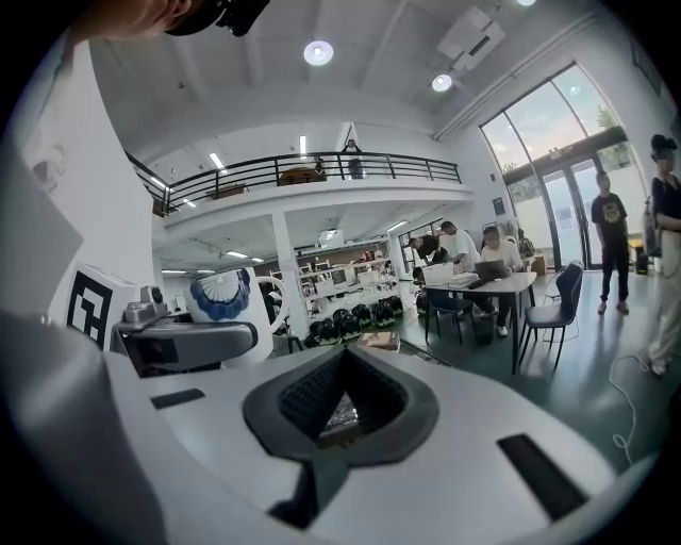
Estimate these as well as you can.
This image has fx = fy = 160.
Find the depth of point 295,309. Use m. Roughly is fine.

2.8

Find the depth of point 232,143. Use m. Roughly is fine.

3.9

Find the depth of point 491,285. Use m. Roughly is fine.

1.2

Find the depth of point 404,270. Use m. Roughly is fine.

8.9

